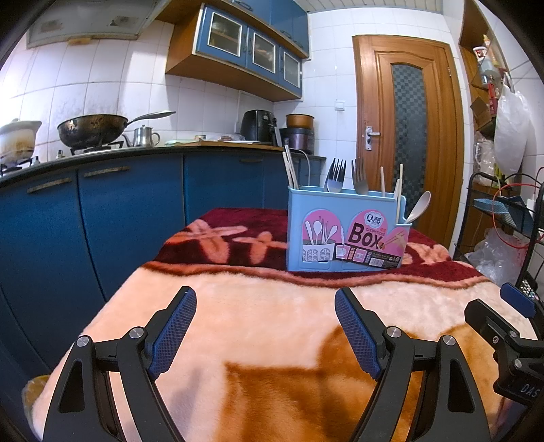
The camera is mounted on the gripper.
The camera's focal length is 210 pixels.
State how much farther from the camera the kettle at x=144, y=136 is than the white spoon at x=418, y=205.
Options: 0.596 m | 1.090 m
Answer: 0.596 m
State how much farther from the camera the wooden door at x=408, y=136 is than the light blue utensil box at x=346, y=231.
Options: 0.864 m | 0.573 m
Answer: 0.864 m
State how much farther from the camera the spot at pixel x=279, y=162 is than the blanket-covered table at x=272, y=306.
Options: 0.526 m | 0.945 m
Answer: 0.945 m
